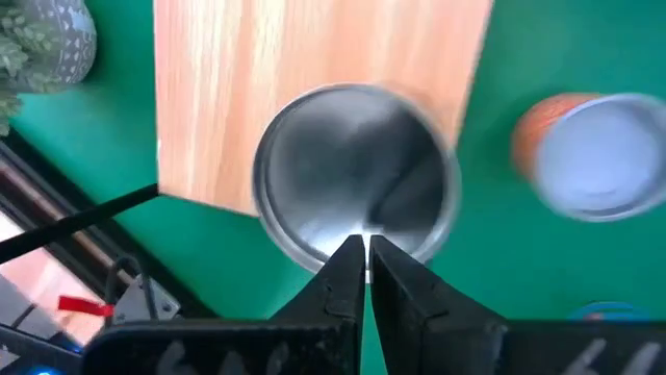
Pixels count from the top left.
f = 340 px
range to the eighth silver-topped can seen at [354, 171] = 15.0 cm
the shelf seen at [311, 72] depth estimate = 19.7 cm
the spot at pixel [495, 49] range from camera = 20.9 cm
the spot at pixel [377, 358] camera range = 30.2 cm
